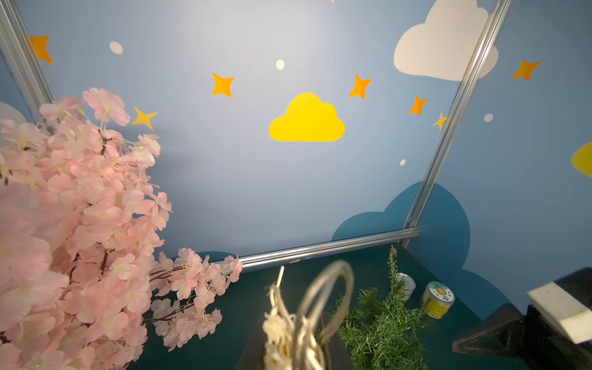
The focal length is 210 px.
Estimate depth: the spot at (x=465, y=252). (Unit: centimeters) Just the number.
=> 78.7
which of the spot at (x=503, y=309) and the spot at (x=371, y=31) does the camera see from farther away
=> spot at (x=371, y=31)
Do you think the spot at (x=453, y=126) or the spot at (x=470, y=43) is closer to the camera?
=> spot at (x=470, y=43)
